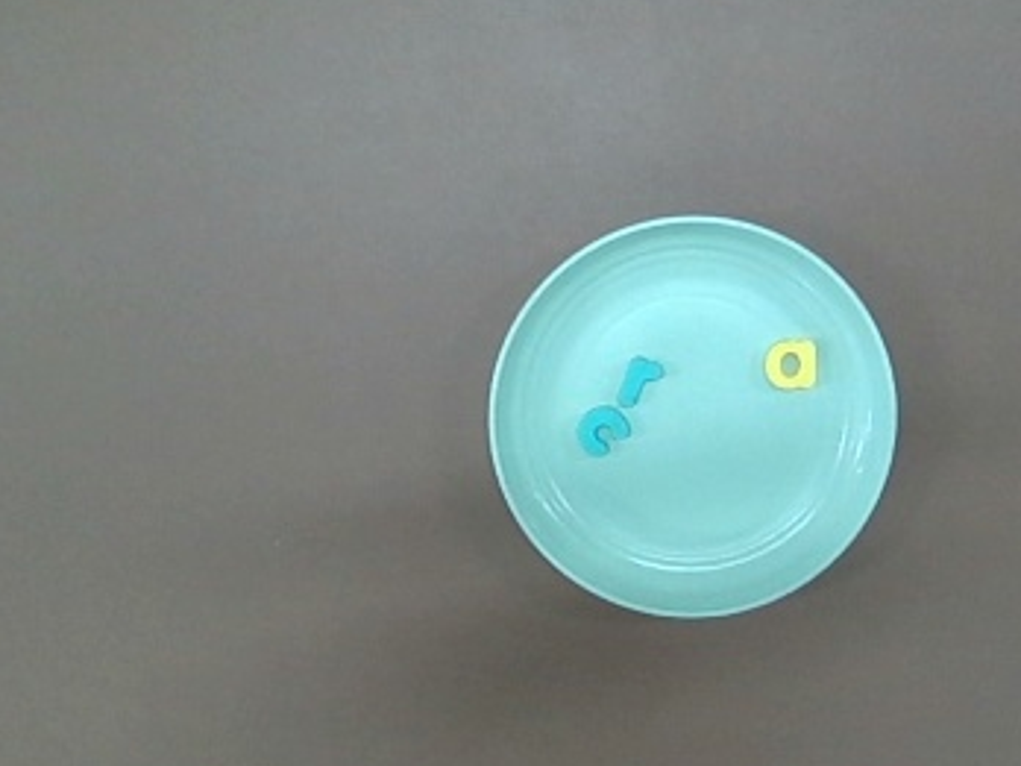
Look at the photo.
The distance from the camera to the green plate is 22.6in.
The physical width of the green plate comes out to 7.7in.
